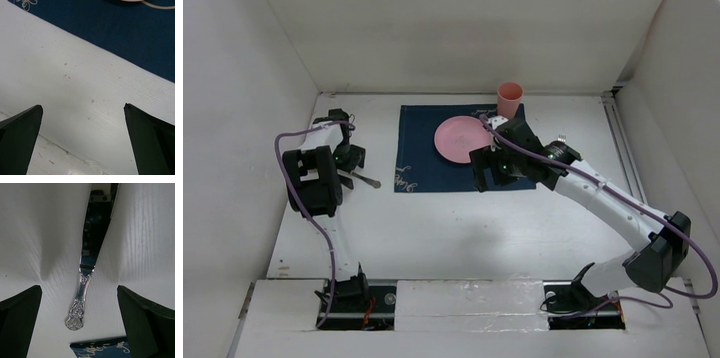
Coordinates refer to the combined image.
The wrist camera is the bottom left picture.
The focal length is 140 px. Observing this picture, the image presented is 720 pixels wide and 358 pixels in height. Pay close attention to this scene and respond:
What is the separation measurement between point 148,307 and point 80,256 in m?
0.073

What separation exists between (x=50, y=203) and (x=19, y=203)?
2.3 cm

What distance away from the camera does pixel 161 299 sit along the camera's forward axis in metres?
0.168

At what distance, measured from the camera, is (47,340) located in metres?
0.234

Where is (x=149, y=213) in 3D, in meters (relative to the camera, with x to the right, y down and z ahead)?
(0.048, -0.044, 0.111)

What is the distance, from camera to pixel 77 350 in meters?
0.241

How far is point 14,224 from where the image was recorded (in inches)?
4.60

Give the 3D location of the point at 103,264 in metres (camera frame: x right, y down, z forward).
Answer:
(0.015, -0.005, 0.140)

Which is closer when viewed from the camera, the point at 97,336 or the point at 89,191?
the point at 89,191

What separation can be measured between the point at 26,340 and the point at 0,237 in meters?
0.090

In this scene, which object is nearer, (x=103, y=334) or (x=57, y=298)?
(x=57, y=298)

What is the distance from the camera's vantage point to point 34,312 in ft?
0.422

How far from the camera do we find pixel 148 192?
0.102 metres

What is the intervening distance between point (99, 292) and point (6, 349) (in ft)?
0.341

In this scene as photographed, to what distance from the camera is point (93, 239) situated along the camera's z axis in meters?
0.120

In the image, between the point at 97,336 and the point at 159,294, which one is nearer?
the point at 159,294

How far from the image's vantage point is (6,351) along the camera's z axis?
3.25 inches

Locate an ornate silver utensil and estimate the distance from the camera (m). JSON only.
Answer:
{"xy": [83, 286], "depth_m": 0.157}
